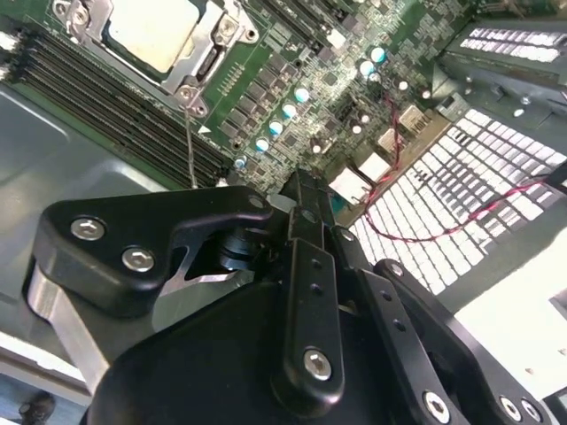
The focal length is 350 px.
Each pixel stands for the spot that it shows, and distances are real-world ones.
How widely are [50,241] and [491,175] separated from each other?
15.8cm

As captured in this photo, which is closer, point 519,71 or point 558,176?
point 558,176

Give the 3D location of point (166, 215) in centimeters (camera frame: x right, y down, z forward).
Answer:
(-2.8, 0.1, 8.6)

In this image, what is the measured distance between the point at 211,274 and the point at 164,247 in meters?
0.028

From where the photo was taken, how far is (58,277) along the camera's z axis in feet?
0.222

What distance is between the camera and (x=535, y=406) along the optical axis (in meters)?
0.080

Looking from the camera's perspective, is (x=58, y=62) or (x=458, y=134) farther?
(x=58, y=62)

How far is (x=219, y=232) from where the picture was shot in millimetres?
105

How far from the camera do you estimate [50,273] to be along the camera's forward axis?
6.8cm

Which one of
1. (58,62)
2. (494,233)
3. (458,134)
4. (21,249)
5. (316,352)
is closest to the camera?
(316,352)

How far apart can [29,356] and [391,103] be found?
0.219m

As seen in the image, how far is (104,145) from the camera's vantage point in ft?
0.782

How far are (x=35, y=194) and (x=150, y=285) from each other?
0.155 m

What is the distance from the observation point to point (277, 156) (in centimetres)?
24.2

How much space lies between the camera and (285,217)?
4.78 inches

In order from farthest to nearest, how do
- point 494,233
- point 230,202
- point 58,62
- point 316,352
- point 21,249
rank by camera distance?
point 58,62
point 21,249
point 494,233
point 230,202
point 316,352

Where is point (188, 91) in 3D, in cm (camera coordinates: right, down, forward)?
(-5.8, -7.3, 21.6)

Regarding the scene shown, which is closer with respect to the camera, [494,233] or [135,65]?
[494,233]

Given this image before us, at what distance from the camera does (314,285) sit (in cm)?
8.4

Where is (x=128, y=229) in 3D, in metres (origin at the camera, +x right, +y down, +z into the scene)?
(-0.033, 0.004, 0.076)

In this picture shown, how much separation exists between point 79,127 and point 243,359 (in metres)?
0.226

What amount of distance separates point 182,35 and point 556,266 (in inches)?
8.13

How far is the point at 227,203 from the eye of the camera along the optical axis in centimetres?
10.3
